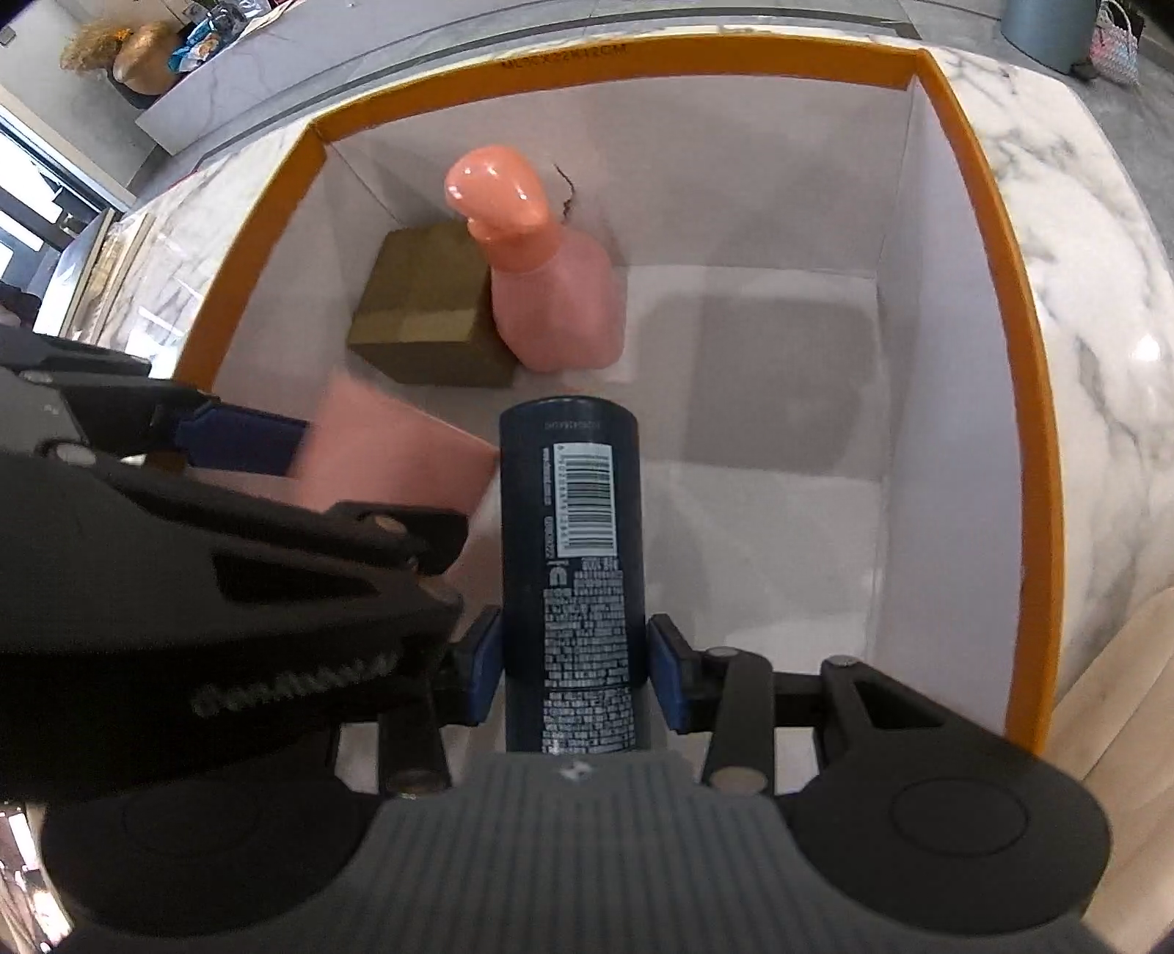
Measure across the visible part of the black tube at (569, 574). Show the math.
Real span ≈ 3.5 cm
Edge pixels: (503, 576), (642, 572)
Apparent span = √((642 - 503)² + (576 - 572)²) = 139 px
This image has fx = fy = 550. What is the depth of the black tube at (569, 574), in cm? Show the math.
Distance from the camera = focal length × real span / apparent span = 550 × 3.5 / 139 = 13.8 cm
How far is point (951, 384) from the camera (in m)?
0.112
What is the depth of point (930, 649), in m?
0.110
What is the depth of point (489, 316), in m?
0.196
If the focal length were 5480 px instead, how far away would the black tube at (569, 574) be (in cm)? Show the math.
Distance from the camera = focal length × real span / apparent span = 5480 × 3.5 / 139 = 138.0 cm
